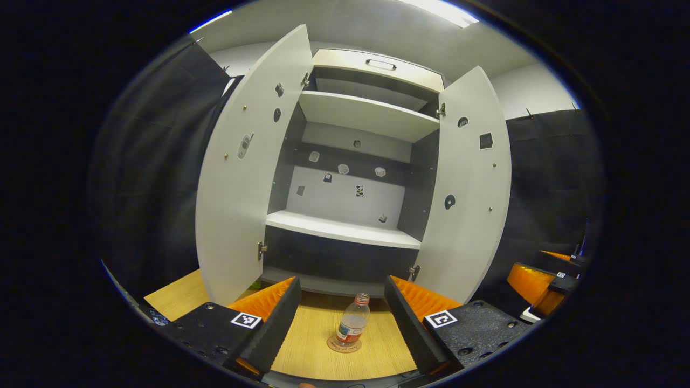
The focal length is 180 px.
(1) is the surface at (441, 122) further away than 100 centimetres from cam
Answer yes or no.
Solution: No
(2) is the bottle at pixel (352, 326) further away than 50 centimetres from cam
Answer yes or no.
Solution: No
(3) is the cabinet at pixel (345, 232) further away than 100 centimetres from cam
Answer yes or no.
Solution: No
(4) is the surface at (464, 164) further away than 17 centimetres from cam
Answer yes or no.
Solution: Yes
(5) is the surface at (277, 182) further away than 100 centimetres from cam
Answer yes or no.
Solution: No
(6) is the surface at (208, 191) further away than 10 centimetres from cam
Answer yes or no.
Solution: Yes
